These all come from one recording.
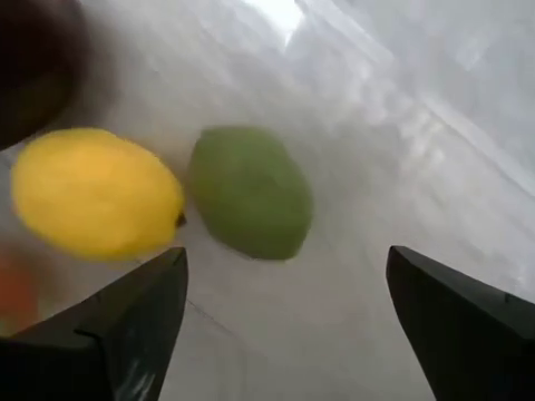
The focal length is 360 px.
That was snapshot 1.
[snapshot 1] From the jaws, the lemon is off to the left as seen in the photo.
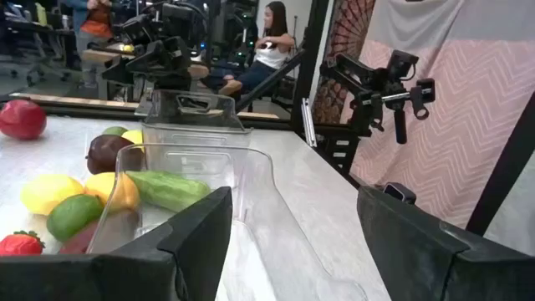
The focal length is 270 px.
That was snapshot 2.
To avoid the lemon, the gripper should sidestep right.
